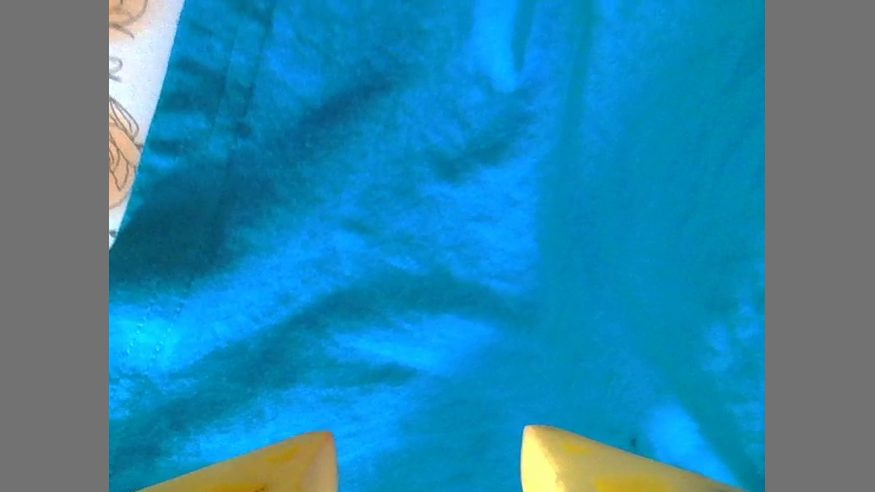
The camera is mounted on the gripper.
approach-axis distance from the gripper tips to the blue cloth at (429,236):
8 cm.
